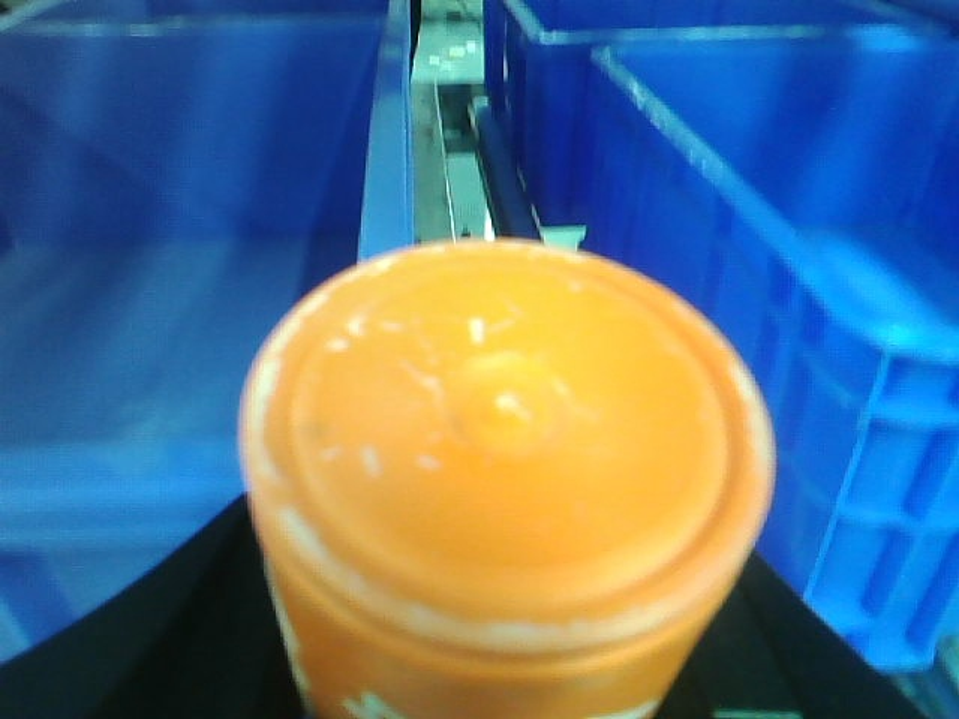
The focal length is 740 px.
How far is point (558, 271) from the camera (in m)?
0.09
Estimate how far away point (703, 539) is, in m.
0.07
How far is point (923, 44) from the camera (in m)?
0.57
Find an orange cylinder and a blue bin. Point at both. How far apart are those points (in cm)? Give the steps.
Orange cylinder: at (507, 448), depth ≈ 7.5 cm
Blue bin: at (776, 176), depth ≈ 62.1 cm
Difference in the image plane ≈ 29.1 cm
Depth difference = 62.1 - 7.5 = 54.6 cm
Total distance = √(difference in the image plane² + depth difference²) = √(29.1² + 54.6²) = 61.9 cm
